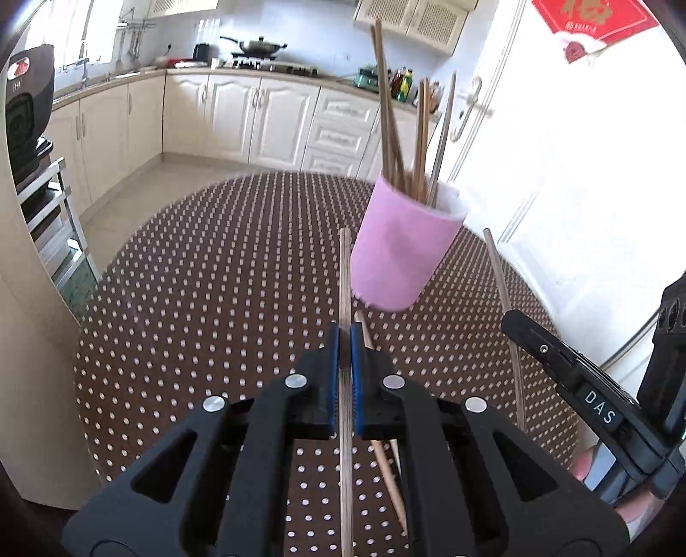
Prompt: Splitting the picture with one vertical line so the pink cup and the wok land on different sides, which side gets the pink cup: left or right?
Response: right

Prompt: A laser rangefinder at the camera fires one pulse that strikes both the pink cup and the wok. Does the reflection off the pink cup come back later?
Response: no

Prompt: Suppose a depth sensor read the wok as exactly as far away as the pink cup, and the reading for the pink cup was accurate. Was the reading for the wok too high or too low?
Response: too low

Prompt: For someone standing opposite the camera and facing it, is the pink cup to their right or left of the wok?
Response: left

